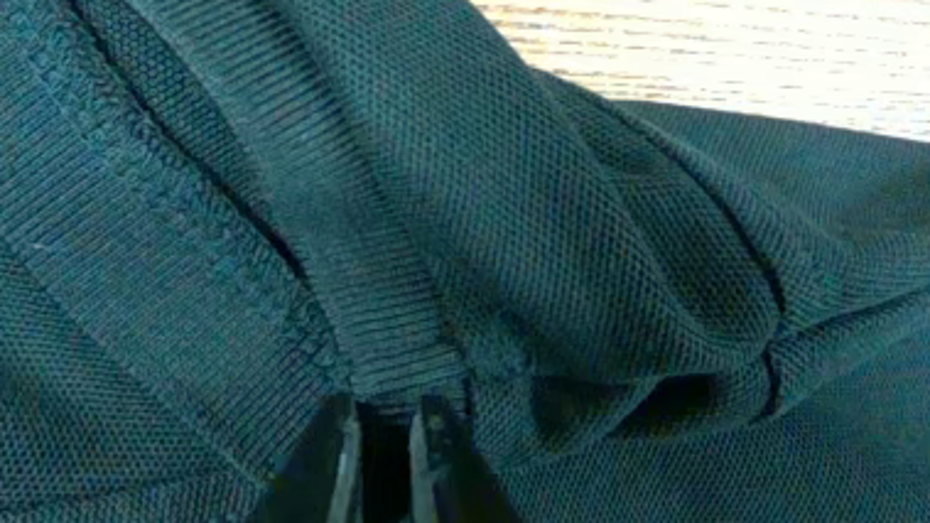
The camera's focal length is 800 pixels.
The sideways correction needed to align the end effector with the knit fabric at column 101, row 173 is 3.7 centimetres left.
In the camera picture, the vertical way to aim at the knit fabric at column 101, row 173 is up.
The photo places the knit fabric at column 101, row 173 at a depth of 10.2 centimetres.
